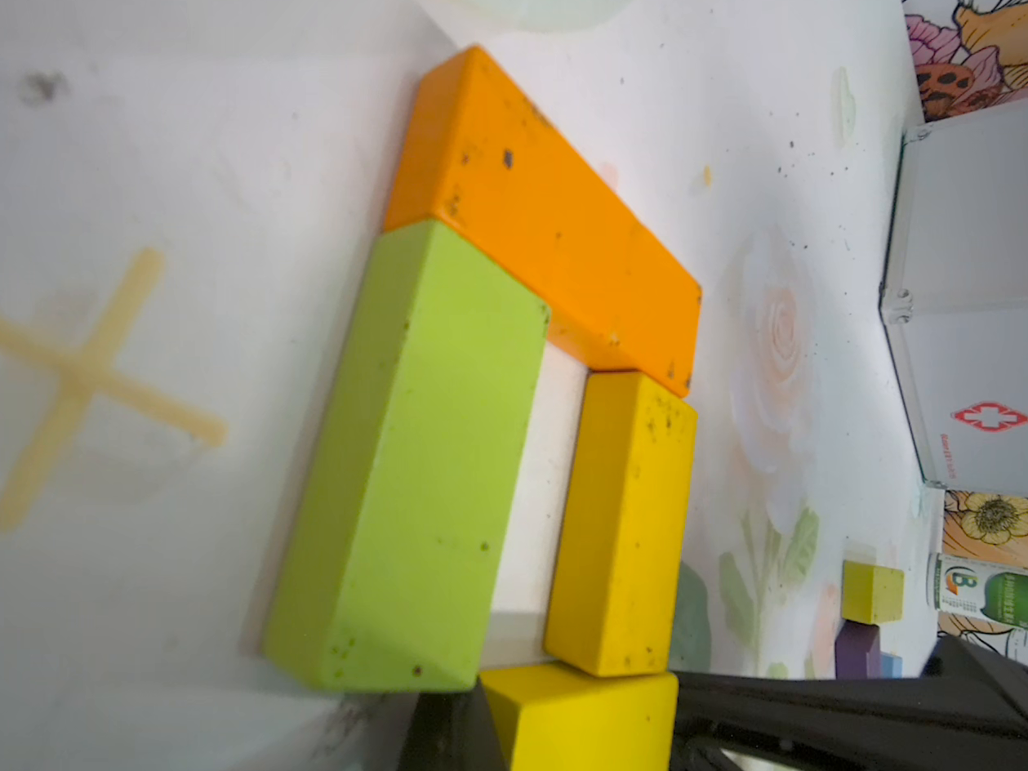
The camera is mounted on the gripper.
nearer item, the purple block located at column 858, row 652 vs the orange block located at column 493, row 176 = orange block
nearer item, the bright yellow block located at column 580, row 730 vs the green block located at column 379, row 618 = green block
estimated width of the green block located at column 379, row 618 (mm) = 32
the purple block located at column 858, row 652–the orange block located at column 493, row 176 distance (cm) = 32.0
